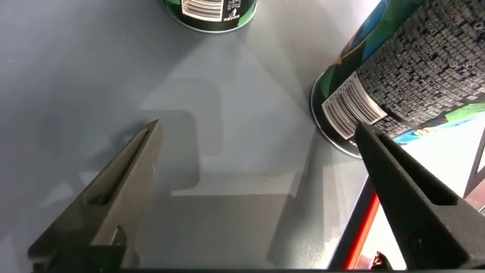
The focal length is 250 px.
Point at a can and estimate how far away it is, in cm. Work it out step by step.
Location: (211, 16)
Opposite edges: (173, 16), (252, 16)
Apparent size = 252 - 173 = 79 px
True size ≈ 5.1 cm
Depth = focal length * true size / apparent size = 250 * 5.1 / 79 = 16.1 cm
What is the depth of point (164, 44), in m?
0.15
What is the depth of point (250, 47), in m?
0.16
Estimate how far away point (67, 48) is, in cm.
14.4
